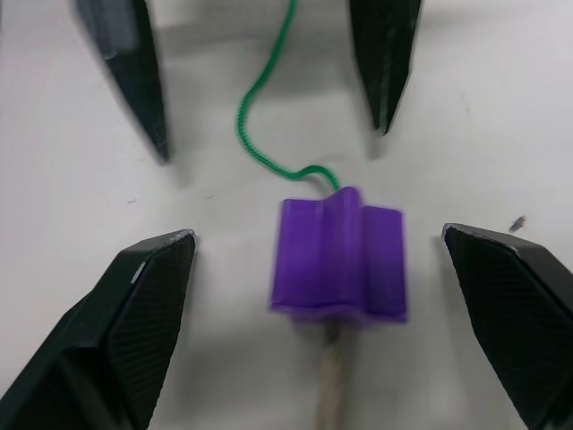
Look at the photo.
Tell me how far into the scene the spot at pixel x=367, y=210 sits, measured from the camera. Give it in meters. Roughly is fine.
Roughly 0.09 meters from the viewpoint.

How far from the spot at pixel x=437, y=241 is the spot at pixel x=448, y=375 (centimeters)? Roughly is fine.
Close to 4 centimeters.

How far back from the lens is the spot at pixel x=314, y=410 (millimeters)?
The depth is 86 millimeters.

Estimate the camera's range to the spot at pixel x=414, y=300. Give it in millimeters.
I'd estimate 98 millimeters.

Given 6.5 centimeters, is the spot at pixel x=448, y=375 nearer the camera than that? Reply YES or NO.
NO

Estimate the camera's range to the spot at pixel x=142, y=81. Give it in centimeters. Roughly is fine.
About 9 centimeters.

